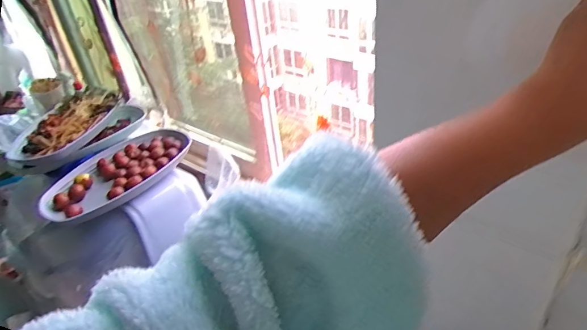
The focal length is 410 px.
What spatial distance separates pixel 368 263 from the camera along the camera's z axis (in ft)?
0.753

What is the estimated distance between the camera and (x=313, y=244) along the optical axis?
23.3 cm

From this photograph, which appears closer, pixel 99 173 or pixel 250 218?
pixel 250 218

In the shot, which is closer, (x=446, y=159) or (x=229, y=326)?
(x=229, y=326)

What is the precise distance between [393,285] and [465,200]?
90 mm

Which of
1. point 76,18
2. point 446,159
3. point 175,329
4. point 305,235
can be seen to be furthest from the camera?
point 76,18

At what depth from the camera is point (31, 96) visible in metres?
1.328

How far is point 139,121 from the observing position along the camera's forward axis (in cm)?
95.4

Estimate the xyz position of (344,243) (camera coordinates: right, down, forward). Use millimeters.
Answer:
(29, 44, 229)

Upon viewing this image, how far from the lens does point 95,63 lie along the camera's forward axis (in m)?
1.099

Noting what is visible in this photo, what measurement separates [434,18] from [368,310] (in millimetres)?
372

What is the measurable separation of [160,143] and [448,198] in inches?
27.55

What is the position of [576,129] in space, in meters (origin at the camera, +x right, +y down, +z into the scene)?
(0.191, -0.024, 0.278)

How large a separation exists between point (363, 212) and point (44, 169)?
0.783 meters

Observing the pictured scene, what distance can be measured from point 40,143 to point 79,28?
1.640ft

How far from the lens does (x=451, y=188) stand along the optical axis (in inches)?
10.88

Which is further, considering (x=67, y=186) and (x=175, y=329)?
(x=67, y=186)

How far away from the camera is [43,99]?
4.420 feet

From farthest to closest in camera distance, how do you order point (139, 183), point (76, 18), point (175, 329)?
point (76, 18), point (139, 183), point (175, 329)

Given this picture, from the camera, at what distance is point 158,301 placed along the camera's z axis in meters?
0.215

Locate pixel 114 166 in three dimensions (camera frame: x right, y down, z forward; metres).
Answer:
(-0.354, 0.003, 0.818)

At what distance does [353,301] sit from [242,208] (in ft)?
0.277

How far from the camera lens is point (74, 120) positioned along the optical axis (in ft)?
2.742
